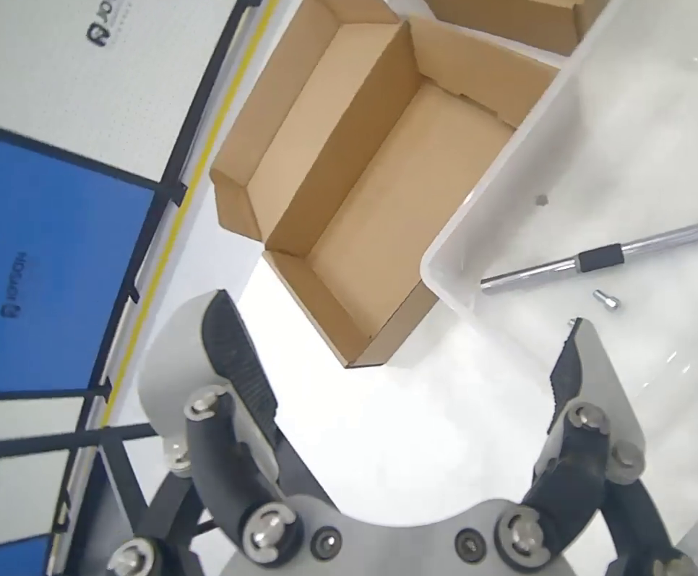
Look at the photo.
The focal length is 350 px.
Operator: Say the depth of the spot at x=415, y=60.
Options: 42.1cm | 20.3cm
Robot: 42.1cm
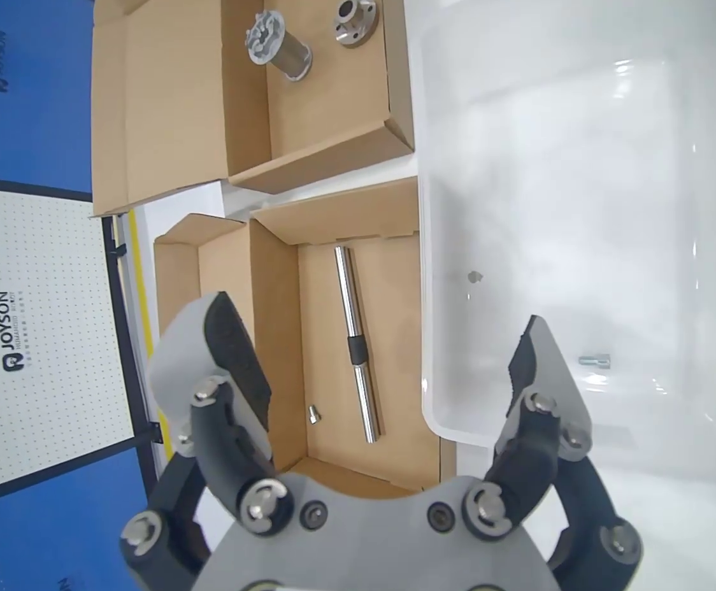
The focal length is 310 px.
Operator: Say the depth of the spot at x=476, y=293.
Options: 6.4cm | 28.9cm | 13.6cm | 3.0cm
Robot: 28.9cm
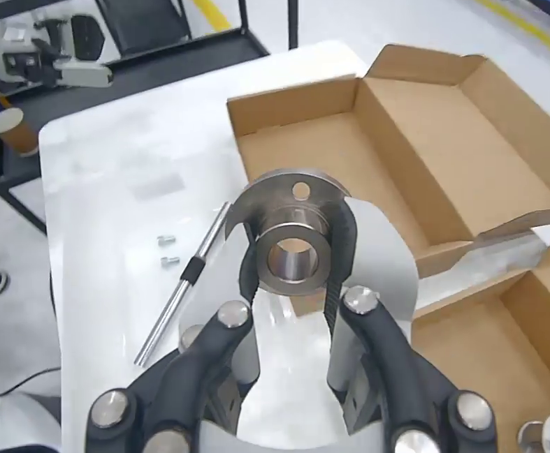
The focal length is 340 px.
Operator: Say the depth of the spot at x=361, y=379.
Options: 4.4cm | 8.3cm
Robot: 8.3cm
